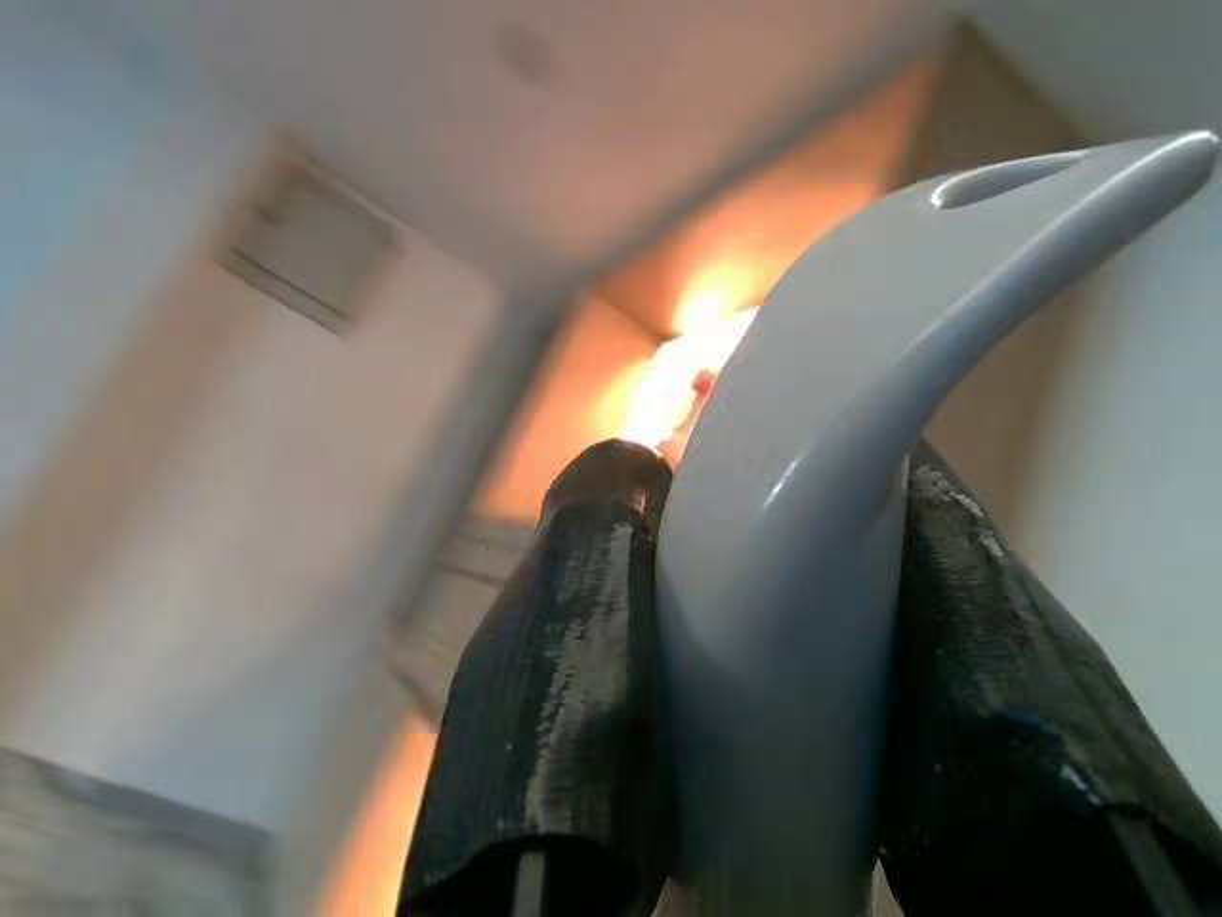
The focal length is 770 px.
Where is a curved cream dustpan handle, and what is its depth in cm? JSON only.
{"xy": [783, 526], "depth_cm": 5.8}
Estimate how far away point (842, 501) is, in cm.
5.7
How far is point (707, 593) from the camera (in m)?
0.061
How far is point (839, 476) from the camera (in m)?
0.056
